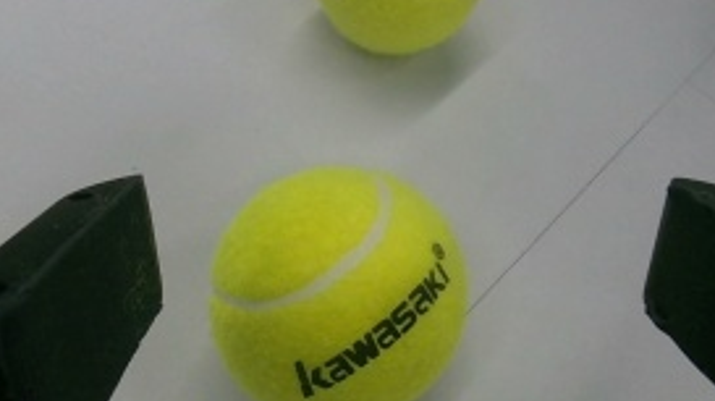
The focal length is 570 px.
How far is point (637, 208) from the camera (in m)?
0.22
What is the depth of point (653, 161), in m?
0.23
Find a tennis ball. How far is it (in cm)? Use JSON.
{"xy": [336, 302], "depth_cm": 12.0}
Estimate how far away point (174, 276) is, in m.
0.18
